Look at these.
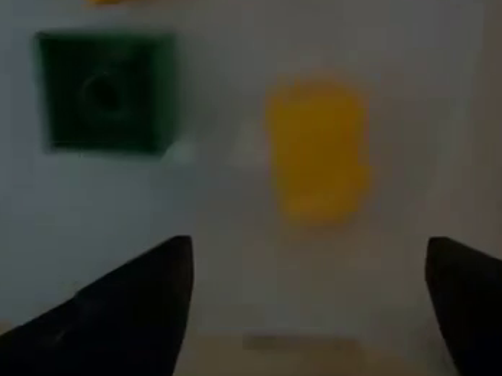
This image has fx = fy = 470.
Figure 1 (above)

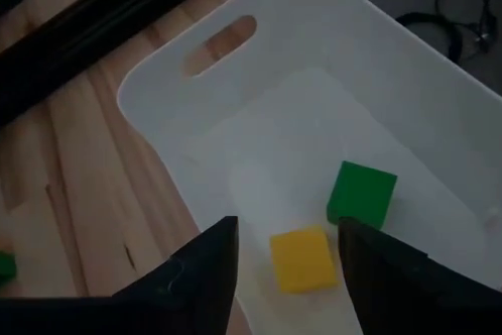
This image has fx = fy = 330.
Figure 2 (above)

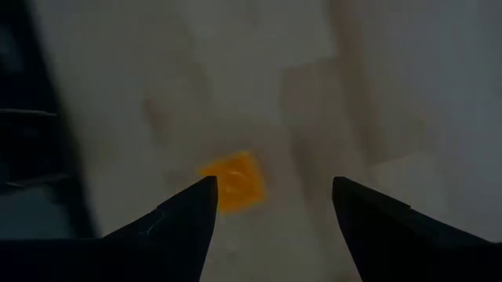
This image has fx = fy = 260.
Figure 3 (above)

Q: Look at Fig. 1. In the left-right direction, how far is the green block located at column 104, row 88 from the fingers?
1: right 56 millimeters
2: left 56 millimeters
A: 2
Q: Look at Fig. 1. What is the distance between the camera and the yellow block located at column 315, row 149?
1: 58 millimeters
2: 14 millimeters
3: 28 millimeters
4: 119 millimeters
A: 4
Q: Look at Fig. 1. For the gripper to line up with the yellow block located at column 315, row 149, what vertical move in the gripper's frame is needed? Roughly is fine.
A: up 20 millimeters
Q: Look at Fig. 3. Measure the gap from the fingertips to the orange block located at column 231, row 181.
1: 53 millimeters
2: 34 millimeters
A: 1
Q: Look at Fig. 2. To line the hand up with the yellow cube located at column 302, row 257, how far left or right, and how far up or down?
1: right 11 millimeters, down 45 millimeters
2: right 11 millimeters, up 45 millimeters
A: 1
